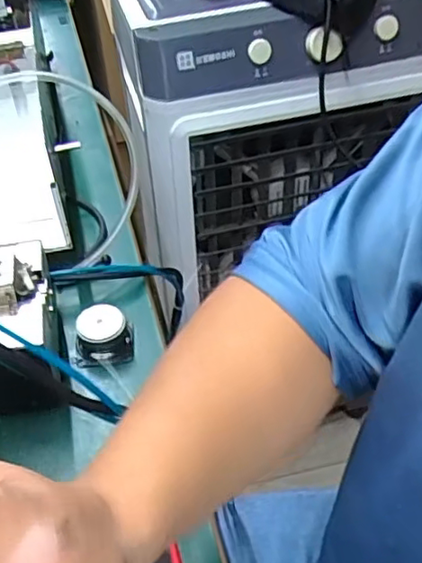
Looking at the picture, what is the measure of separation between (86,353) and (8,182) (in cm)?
24.8

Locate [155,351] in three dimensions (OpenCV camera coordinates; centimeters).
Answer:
(-5.0, 6.2, 54.2)

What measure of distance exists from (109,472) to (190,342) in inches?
4.25

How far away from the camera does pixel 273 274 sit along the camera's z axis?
0.365 meters

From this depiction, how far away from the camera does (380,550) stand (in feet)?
1.138

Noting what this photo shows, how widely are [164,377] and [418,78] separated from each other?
1.919ft

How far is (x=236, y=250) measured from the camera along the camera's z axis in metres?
0.882

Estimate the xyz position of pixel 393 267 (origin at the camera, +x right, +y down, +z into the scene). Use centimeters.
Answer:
(9.1, -0.7, 32.0)

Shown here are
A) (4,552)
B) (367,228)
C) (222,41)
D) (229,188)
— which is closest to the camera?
(4,552)

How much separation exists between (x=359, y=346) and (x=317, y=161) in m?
0.499

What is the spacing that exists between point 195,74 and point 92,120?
149 mm

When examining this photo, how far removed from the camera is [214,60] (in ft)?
2.269

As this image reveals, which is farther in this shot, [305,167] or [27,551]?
[305,167]

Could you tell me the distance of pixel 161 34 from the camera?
2.204 feet

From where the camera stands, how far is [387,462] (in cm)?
33.6

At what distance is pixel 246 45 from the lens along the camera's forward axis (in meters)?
0.690

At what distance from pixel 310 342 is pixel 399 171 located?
0.103 m

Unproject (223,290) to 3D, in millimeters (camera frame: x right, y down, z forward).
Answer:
(7, 6, 367)

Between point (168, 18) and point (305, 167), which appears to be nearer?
point (168, 18)

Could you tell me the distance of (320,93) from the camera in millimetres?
716

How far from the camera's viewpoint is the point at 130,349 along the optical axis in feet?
1.753

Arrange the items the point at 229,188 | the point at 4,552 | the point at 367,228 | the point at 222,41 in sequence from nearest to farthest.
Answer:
the point at 4,552, the point at 367,228, the point at 222,41, the point at 229,188

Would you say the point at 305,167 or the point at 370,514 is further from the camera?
the point at 305,167
